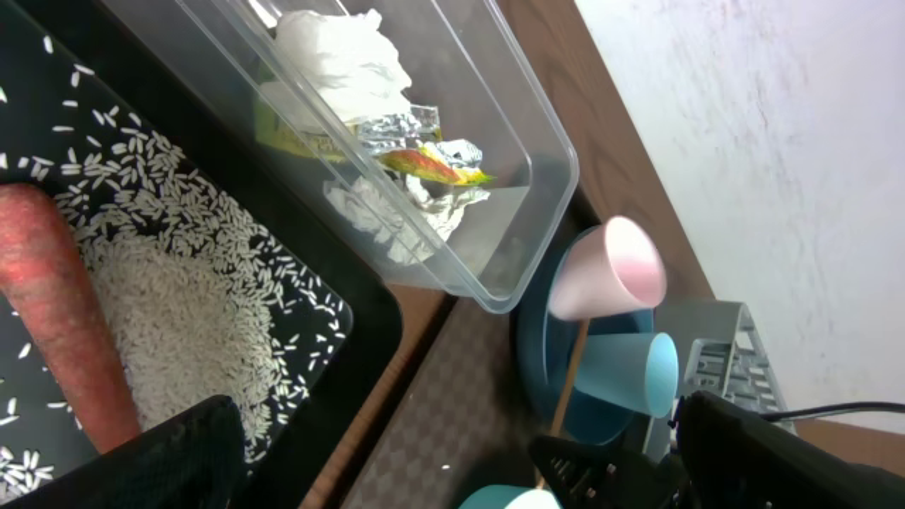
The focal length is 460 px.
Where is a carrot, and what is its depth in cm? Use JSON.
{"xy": [45, 283], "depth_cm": 17.4}
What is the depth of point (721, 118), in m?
0.530
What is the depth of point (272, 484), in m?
0.246
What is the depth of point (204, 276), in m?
0.236
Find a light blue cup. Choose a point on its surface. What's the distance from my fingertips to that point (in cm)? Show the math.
Where the fingertips would meet: at (451, 418), depth ≈ 9.5 cm
Light blue cup: at (629, 361), depth ≈ 40.3 cm
Forward = object depth - fingertip depth = 40.3 - 9.5 = 30.8 cm
Right of the fingertips ≈ 15.4 cm
Down from the fingertips ≈ 5.9 cm
Distance = √(forward² + right² + down²) = √(30.8² + 15.4² + 5.9²) = 34.9 cm
